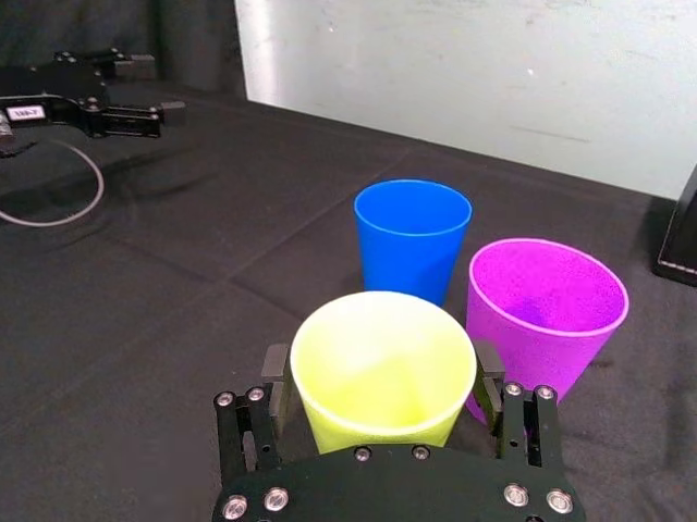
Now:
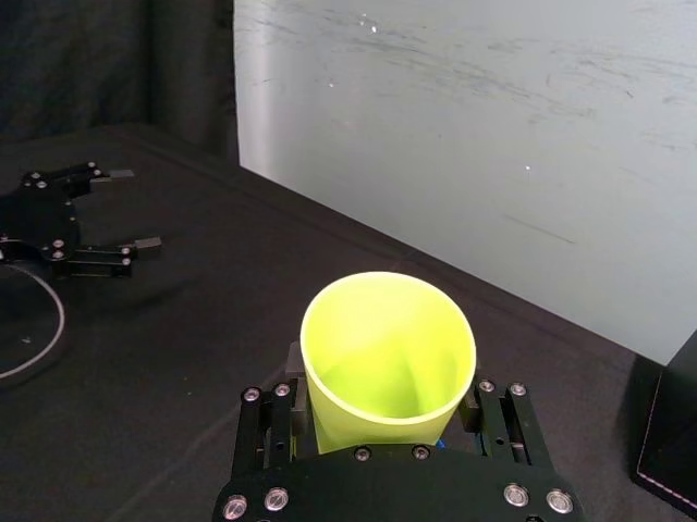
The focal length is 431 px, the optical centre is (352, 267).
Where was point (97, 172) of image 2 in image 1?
[120, 55]
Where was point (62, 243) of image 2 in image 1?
[96, 100]
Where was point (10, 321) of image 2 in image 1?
[54, 207]
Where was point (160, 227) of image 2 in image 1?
[181, 143]
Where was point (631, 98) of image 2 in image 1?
out of view
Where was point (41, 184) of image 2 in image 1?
[72, 59]
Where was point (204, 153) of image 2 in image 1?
[215, 95]
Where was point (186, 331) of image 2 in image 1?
[214, 204]
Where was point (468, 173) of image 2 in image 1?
[472, 90]
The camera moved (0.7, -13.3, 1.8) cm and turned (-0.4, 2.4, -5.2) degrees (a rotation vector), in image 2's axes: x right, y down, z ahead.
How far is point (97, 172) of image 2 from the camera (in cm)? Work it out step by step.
In image 1: (120, 55)
Lens distortion: small
Corrected for the turn = (120, 55) rotated by (0.4, -2.4, 5.2) degrees = (116, 25)
Disparity in y = 25 - 172 = -147 px
Pixels from centre = 25 - 267 = -242 px
Depth = (focal length * move down - pixels from centre * move ahead) / disparity = (431 * (-13.3) - (-242) * 1.8) / (-147) = (-5732.3 - (-435.6)) / (-147) = -5296.7 / (-147) = 36.0 cm
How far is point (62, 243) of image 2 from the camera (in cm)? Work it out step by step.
In image 1: (96, 100)
Lens distortion: small
Corrected for the turn = (96, 100) rotated by (0.4, -2.4, 5.2) degrees = (87, 68)
Disparity in y = 68 - 243 = -175 px
Pixels from centre = 68 - 267 = -199 px
Depth = (focal length * move down - pixels from centre * move ahead) / disparity = (431 * (-13.3) - (-199) * 1.8) / (-175) = (-5732.3 - (-358.2)) / (-175) = -5374.1 / (-175) = 30.7 cm
